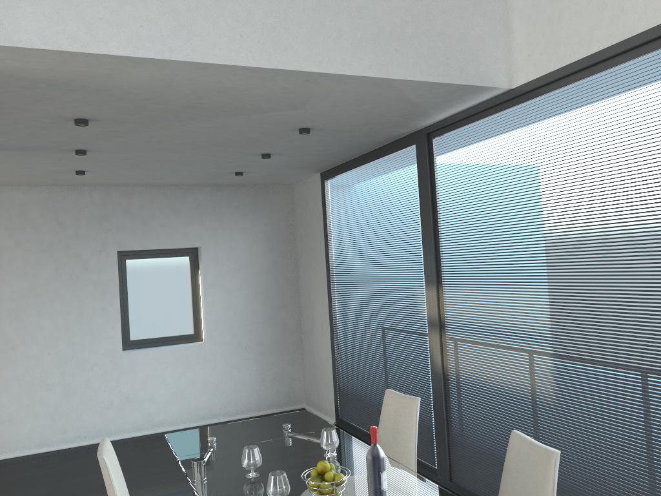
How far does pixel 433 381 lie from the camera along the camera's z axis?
4.37 m

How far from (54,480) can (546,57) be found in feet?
16.5

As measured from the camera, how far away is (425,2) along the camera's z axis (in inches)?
127

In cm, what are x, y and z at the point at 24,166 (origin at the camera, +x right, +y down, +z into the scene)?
(-260, -69, 488)

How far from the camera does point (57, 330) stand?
5.89 meters

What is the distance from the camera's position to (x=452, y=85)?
130 inches

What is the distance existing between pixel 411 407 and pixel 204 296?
3.90 metres

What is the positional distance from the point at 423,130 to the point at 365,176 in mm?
1035

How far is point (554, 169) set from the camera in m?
3.17

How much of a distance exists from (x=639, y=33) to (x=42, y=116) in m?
3.25

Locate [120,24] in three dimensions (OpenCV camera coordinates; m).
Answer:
(-0.94, -0.99, 2.55)

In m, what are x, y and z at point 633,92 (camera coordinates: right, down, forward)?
(1.43, -0.74, 2.70)

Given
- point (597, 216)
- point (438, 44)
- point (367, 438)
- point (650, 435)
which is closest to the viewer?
point (650, 435)

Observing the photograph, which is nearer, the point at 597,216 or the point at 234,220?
the point at 597,216

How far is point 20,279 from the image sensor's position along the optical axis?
228 inches

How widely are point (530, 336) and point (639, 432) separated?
0.82 m

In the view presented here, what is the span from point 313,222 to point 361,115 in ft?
8.79

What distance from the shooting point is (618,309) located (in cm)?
283

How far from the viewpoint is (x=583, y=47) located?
2959 millimetres

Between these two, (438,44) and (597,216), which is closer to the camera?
(597,216)

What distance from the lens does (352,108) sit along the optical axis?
12.0ft

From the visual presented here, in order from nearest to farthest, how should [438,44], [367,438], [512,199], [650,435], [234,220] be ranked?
[650,435] < [438,44] < [512,199] < [367,438] < [234,220]

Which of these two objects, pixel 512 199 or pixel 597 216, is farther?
pixel 512 199
